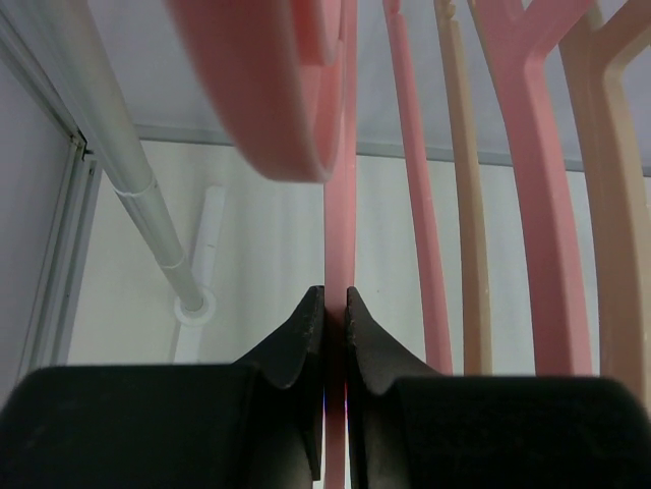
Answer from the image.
The z-distance from the camera to the spot at (523, 308) is 644 millimeters.
Of the spot at (609, 351) and the spot at (373, 300), the one sitting further away is the spot at (373, 300).
Between the spot at (310, 191) and the spot at (286, 371), the greater distance from the camera belongs to the spot at (310, 191).
In the real scene, the spot at (373, 300) and the spot at (376, 162) are separated by 243 millimeters, point to point.
The spot at (376, 162) lies at roughly 694 millimeters from the camera.
The distance from the camera to the spot at (533, 256) comes out to 117 millimeters.
